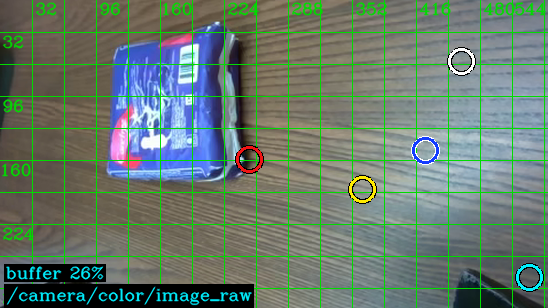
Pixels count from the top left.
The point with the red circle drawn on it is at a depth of 34.0cm.
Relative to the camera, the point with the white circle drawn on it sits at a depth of 26.4cm.
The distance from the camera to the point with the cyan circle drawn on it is 23.5cm.
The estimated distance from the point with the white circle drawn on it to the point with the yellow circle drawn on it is 11.7cm.
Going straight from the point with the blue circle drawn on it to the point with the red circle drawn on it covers 15.0cm.
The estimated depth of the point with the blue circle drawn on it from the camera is 27.1cm.
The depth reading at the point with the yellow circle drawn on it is 29.0cm.
